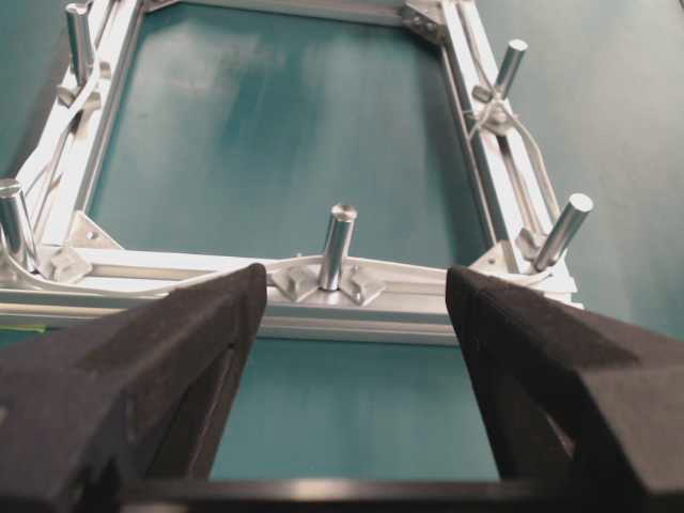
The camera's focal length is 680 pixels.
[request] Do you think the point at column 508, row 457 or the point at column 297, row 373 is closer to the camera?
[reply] The point at column 508, row 457.
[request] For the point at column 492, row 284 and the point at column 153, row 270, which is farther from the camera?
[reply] The point at column 153, row 270.
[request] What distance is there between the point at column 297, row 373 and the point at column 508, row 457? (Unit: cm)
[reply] 23.0 cm.
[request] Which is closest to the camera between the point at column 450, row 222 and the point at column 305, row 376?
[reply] The point at column 305, row 376.
